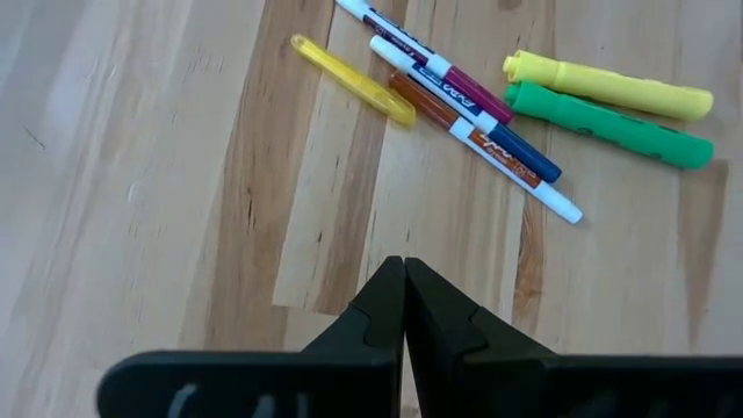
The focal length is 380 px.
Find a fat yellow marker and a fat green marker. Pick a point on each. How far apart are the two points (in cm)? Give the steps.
Fat yellow marker: at (607, 86), depth ≈ 22.0 cm
Fat green marker: at (610, 123), depth ≈ 21.6 cm
Gap in the image plane ≈ 2.3 cm
Depth gap = 22.0 - 21.6 = 0.4 cm
Total distance = √(gap in the image plane² + depth gap²) = √(2.3² + 0.4²) = 2.3 cm
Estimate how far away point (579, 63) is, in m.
0.238
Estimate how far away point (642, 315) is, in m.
0.213
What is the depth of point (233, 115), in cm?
22.1
